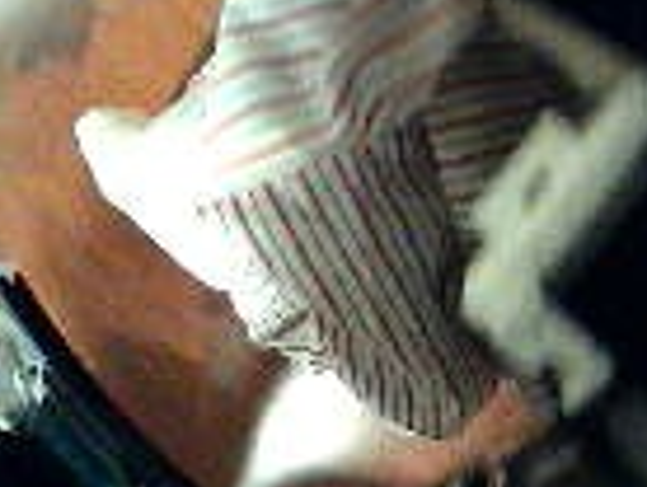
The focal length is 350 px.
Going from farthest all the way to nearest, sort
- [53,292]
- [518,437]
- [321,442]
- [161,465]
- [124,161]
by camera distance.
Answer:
[161,465] → [53,292] → [321,442] → [518,437] → [124,161]

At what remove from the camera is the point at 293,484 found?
7.35 inches

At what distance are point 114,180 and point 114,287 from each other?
0.11 m

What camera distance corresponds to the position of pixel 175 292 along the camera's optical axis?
0.18 meters

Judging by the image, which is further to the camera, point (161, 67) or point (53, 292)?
point (53, 292)

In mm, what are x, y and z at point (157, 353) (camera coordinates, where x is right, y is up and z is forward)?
(-97, -64, 194)

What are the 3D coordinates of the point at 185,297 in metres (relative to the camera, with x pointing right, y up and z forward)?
(-0.073, -0.029, 0.182)

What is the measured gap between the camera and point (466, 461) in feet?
0.52

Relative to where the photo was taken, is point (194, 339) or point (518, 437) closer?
point (518, 437)

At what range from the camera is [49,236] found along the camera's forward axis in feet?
0.67

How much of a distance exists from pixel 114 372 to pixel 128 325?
0.04m

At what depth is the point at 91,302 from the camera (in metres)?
0.20

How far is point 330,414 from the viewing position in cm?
17.2

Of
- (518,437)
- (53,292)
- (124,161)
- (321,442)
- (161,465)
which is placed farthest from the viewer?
(161,465)

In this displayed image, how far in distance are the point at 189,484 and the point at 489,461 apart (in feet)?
0.99

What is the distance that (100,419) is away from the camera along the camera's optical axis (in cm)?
30.3

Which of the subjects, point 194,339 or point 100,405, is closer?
point 194,339

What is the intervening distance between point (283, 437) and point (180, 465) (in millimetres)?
90

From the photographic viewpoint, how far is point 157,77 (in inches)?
6.53

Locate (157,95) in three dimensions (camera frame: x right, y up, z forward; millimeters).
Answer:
(-88, 75, 167)

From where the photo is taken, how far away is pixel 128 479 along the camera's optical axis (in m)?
0.31

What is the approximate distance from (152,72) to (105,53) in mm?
43

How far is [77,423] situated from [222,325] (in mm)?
289
